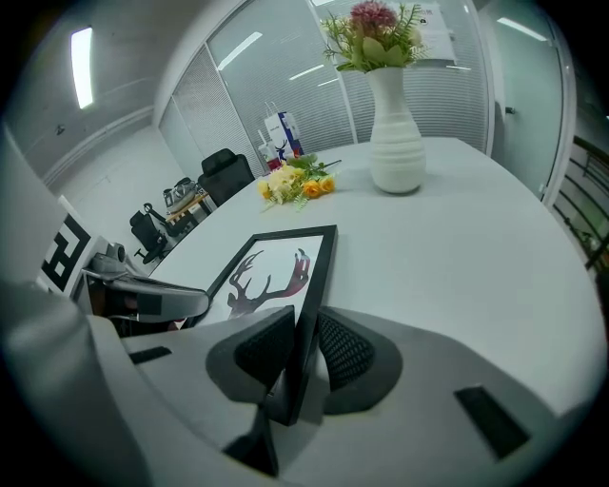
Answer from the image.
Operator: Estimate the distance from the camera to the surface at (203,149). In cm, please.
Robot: About 182.1 cm.
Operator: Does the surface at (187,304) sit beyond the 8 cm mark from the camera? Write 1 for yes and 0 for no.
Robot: 1
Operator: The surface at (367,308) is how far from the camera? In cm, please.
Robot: About 11.9 cm.
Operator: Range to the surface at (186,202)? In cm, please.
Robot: About 132.8 cm.
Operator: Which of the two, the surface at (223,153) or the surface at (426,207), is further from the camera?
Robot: The surface at (223,153).
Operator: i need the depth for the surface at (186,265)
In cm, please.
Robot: About 29.6 cm.
